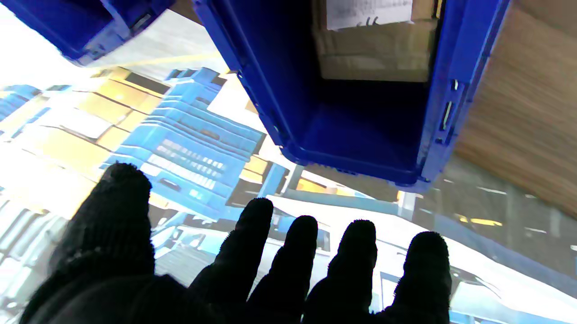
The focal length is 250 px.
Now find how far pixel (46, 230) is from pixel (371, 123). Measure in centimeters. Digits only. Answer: 43.6
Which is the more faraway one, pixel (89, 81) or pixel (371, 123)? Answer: pixel (89, 81)
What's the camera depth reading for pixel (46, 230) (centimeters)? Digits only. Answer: 29.7
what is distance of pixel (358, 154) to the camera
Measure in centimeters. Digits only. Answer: 32.2
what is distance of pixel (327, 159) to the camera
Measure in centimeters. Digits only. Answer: 33.6
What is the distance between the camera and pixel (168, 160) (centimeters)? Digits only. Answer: 36.8
